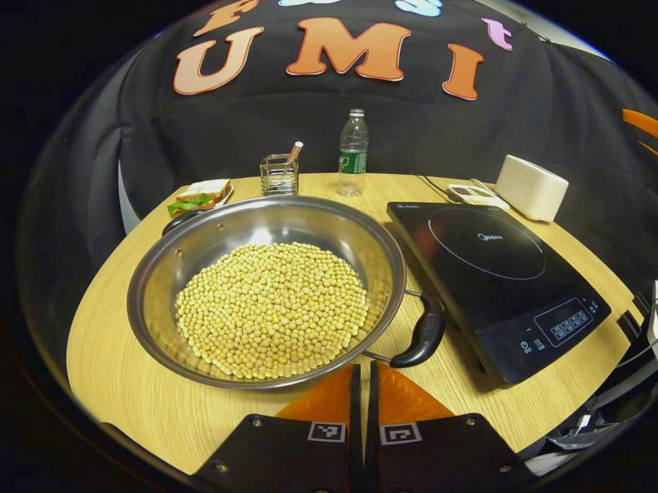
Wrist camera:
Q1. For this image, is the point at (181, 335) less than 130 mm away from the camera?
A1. no

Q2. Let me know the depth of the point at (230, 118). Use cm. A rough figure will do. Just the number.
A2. 59

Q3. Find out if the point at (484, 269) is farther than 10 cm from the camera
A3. yes

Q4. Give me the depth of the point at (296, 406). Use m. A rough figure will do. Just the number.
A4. 0.09

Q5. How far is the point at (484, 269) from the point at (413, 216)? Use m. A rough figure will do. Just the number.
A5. 0.14

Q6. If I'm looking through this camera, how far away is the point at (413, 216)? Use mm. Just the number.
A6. 333

